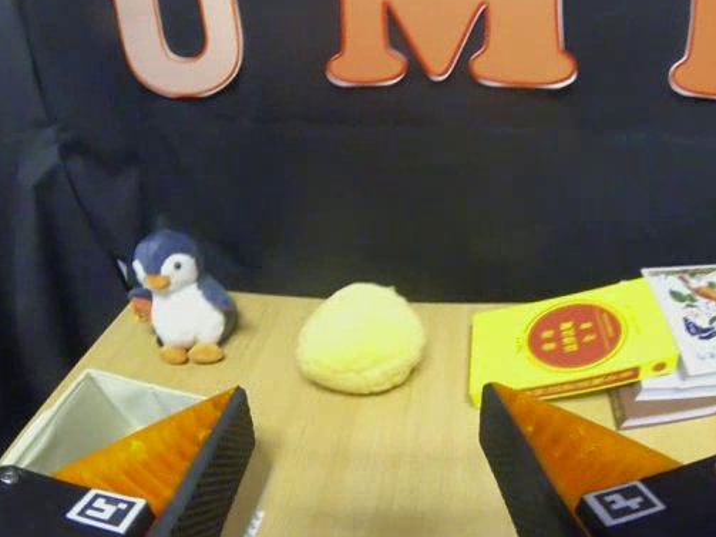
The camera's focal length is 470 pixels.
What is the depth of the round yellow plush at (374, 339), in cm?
60.2
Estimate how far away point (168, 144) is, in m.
0.873
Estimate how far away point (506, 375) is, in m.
0.534
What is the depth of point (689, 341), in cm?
46.4
